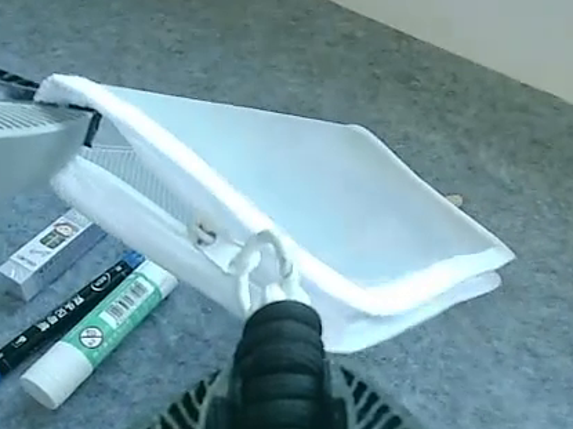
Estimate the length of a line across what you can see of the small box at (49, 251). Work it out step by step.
Physical size: about 2.1 cm
Opposite edges: (36, 236), (64, 270)
Size in pixels = sqrt((64 - 36)^2 + (270 - 236)^2) = 44 px
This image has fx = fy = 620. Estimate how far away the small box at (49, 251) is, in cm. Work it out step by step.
Distance = focal length * physical size / size in pixels = 620 * 2.1 / 44 = 29.6 cm
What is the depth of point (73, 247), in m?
0.318
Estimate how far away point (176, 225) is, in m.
0.171
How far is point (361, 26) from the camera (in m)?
0.533
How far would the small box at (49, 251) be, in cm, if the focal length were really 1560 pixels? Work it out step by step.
Distance = focal length * physical size / size in pixels = 1560 * 2.1 / 44 = 74.5 cm
